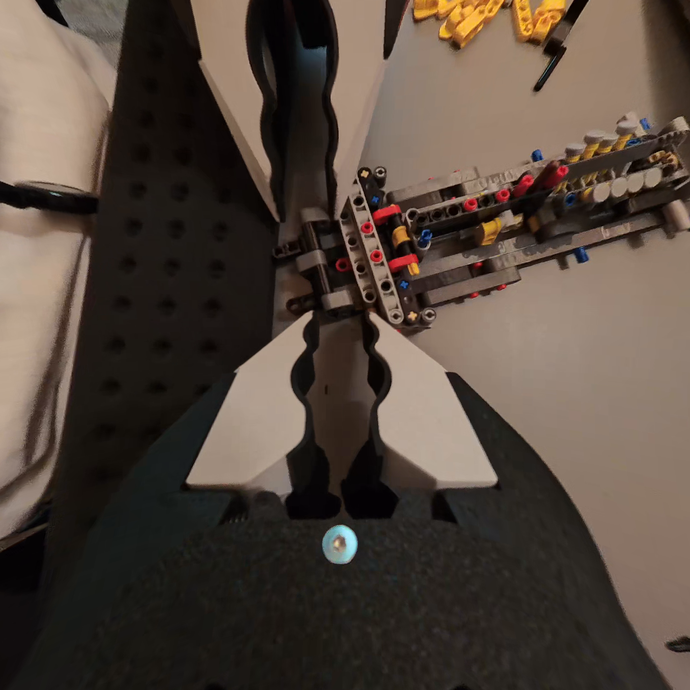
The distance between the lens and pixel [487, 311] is 168 millimetres.
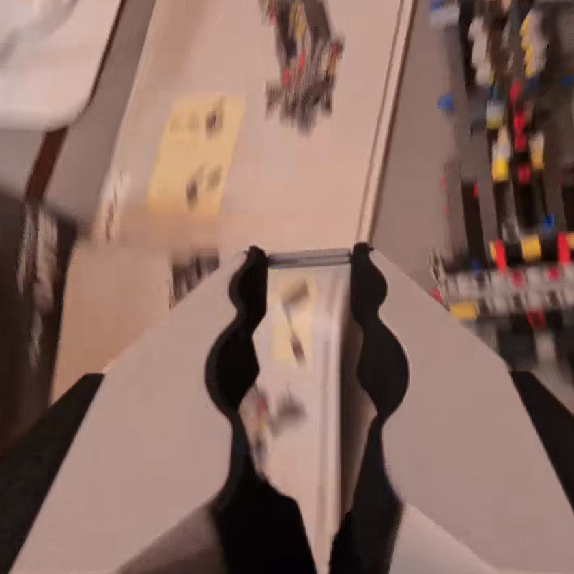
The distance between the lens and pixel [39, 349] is 353 millimetres.
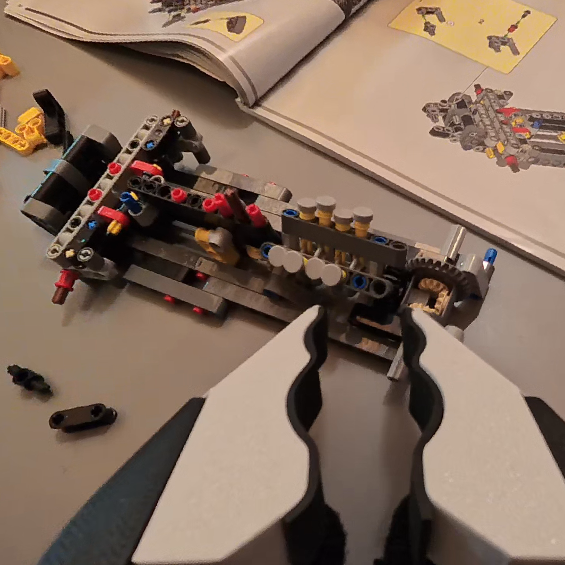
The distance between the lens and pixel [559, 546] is 51 millimetres.
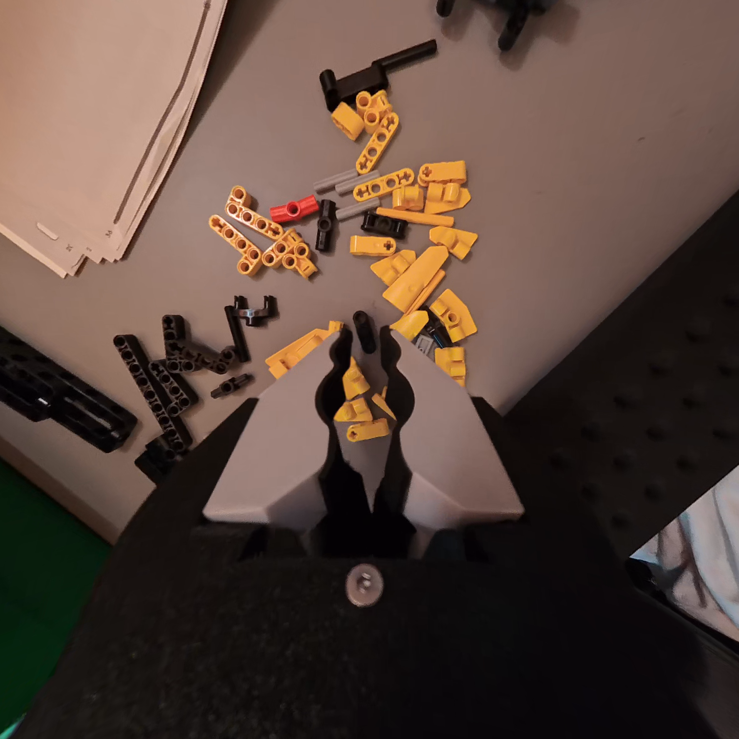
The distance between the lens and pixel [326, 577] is 51 millimetres.
